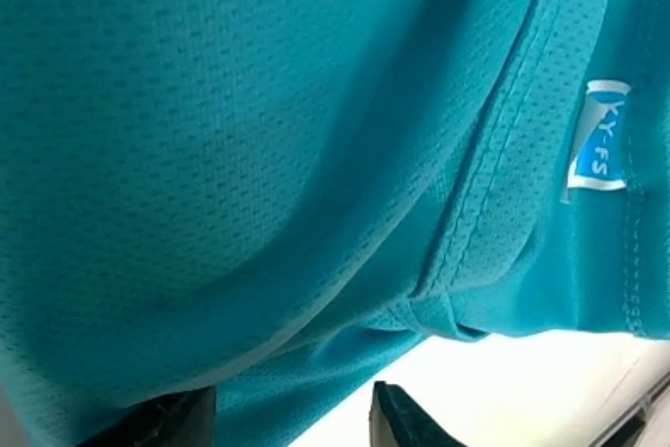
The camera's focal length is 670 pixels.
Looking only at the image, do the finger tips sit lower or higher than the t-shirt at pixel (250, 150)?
lower
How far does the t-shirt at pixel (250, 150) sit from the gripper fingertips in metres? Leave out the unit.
0.065
